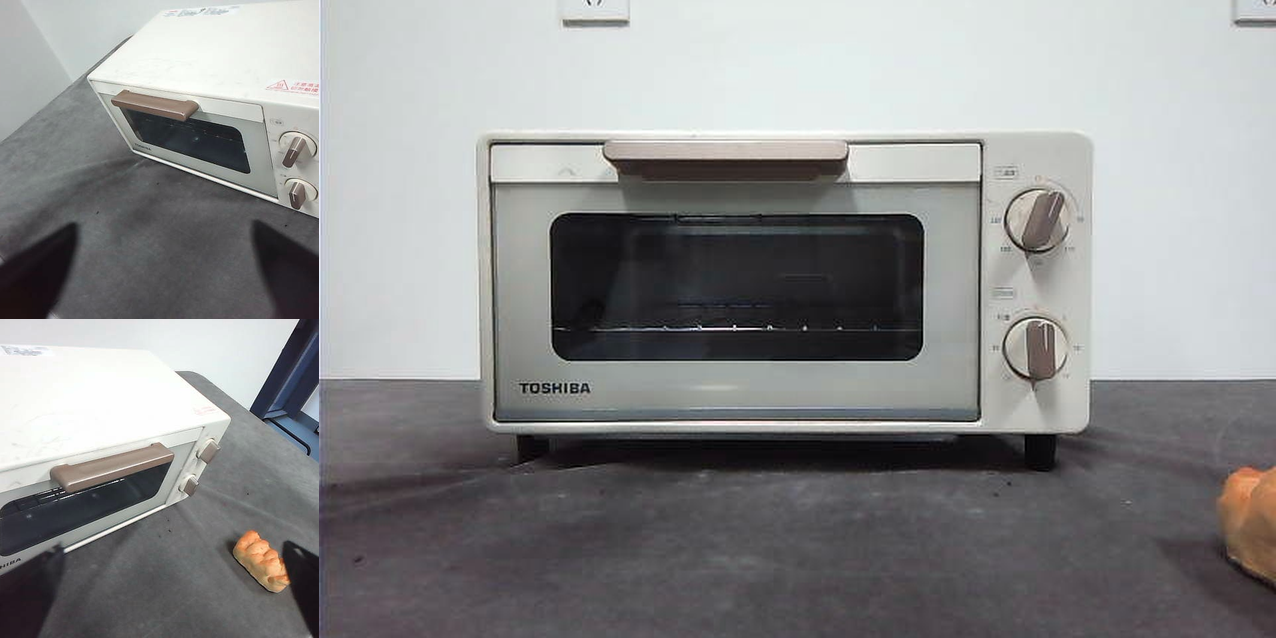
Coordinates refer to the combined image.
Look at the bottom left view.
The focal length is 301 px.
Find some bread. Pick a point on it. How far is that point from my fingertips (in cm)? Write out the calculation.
Where the fingertips would meet: pixel (176, 551), depth ≈ 12.3 cm
Bread: pixel (260, 560), depth ≈ 49.2 cm
Ahead = object depth - fingertip depth = 49.2 - 12.3 = 36.9 cm
Right of the fingertips ≈ 13.9 cm
Down from the fingertips ≈ 10.3 cm
Distance = √(ahead² + right² + down²) = √(36.9² + 13.9² + 10.3²) = 40.8 cm
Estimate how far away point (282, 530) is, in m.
0.634
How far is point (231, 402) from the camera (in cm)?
105.5
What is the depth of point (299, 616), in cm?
48.6
